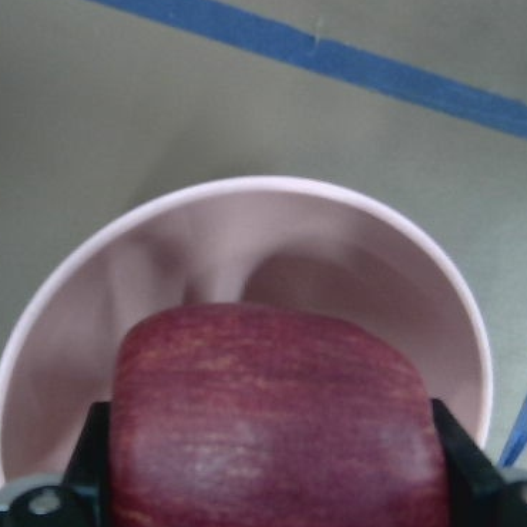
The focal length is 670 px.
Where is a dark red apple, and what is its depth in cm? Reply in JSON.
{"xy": [281, 477], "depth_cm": 12.2}
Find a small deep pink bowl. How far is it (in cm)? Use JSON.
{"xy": [296, 242], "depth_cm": 19.9}
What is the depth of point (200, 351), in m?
0.137
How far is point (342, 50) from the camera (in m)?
0.190
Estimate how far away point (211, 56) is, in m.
0.185
